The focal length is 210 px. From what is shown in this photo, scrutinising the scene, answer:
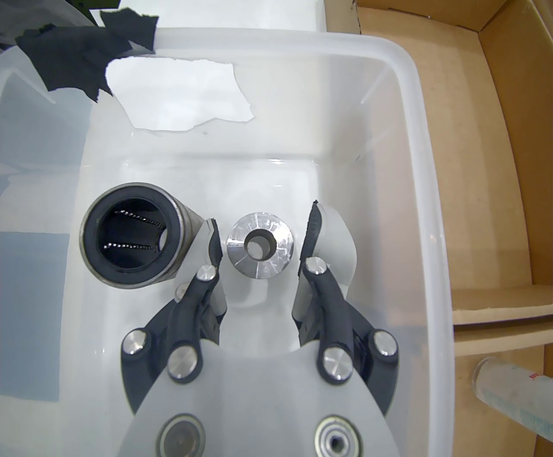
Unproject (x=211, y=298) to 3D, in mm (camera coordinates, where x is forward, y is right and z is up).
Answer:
(82, -23, -32)

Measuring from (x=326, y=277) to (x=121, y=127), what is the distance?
0.530ft

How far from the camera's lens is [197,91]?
11.1 cm

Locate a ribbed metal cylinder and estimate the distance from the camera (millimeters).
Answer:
[134, 236], 116 millimeters

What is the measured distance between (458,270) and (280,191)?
17.3 centimetres

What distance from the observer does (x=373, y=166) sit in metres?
0.110

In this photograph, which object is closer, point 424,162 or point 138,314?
point 424,162

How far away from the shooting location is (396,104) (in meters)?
0.090

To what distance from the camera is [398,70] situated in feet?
0.291

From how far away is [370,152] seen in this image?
112mm

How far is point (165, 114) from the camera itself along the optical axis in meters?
0.128

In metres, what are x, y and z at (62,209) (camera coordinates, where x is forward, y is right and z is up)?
(0.146, -0.155, 0.007)

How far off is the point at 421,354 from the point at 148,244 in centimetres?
15.0

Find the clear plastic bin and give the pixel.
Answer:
(414, 130)

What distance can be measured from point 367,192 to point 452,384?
0.089 metres

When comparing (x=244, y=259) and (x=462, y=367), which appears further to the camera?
(x=462, y=367)

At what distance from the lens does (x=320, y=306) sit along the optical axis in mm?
73

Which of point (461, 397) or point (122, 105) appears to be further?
point (461, 397)

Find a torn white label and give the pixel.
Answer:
(181, 100)

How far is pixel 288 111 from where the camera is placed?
0.420ft
